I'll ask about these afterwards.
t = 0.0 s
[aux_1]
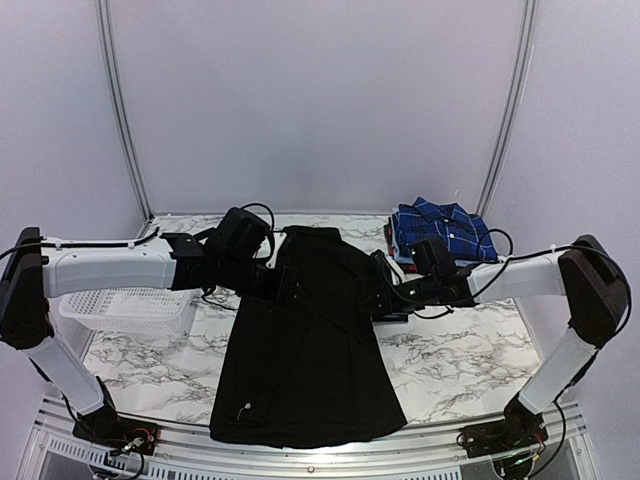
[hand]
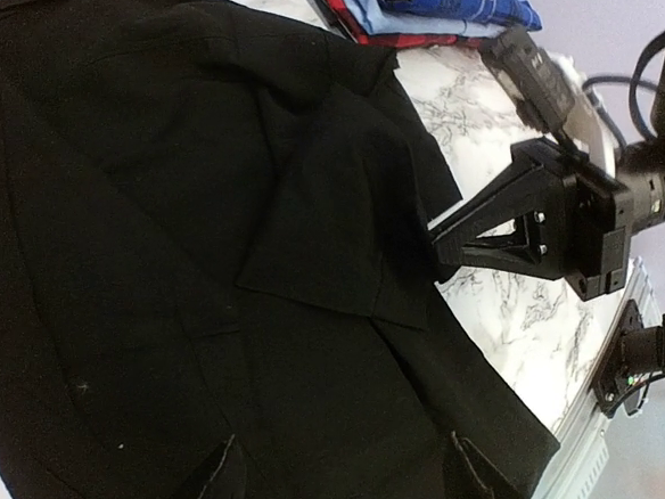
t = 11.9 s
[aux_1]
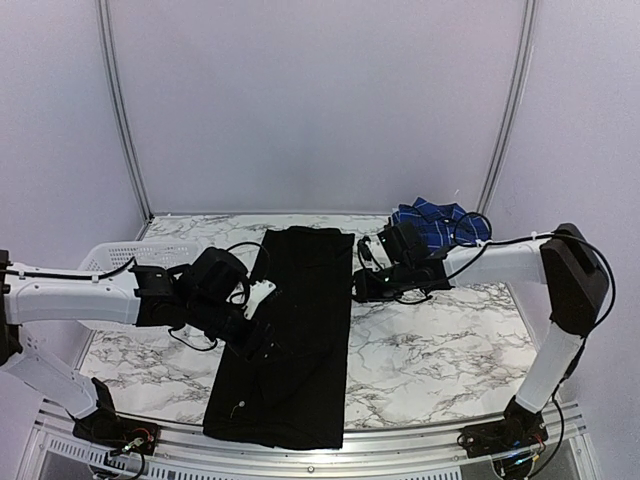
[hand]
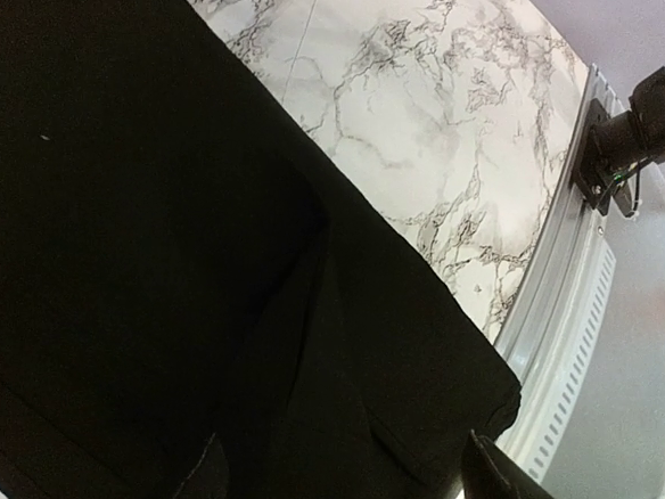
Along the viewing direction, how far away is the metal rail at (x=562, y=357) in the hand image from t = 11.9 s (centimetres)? Roughly 28.8 cm.
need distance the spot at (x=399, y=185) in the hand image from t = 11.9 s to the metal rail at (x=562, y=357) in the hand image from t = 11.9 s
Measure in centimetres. My estimate is 21.1 cm.
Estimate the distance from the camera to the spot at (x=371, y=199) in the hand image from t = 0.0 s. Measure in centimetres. About 25.4 cm from the camera.
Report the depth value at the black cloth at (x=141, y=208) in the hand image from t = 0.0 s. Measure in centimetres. It's about 21.7 cm away.
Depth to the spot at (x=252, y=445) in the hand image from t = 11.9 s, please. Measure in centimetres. Somewhere near 17.1 cm.
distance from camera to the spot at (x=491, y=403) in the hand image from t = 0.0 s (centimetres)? Its depth is about 28.5 cm.
